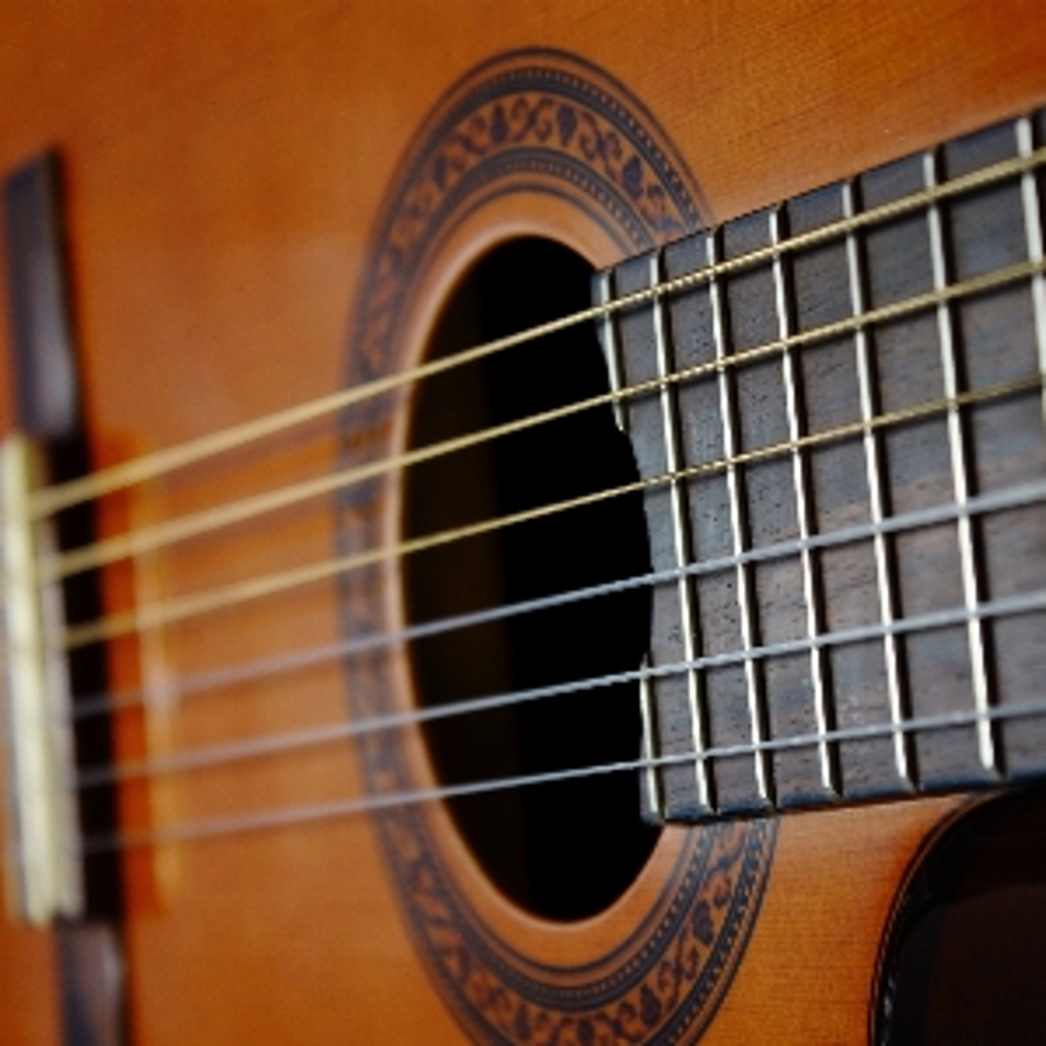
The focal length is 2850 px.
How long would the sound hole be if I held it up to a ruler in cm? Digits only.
8.3
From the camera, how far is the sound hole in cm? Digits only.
35.7
